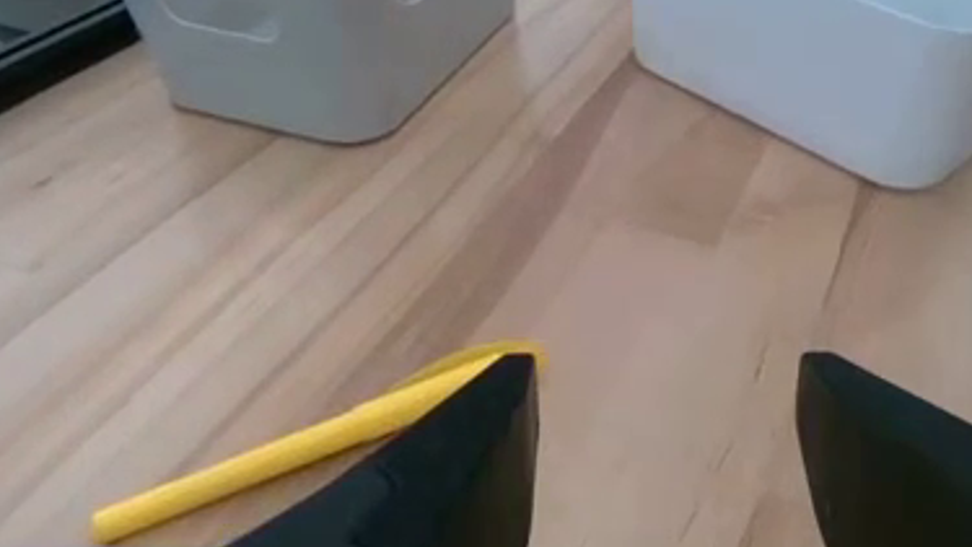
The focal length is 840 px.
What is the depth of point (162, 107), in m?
0.41
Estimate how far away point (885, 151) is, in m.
0.36
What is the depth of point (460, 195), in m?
0.36
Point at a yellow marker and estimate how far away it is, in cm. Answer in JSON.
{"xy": [143, 512], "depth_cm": 23.4}
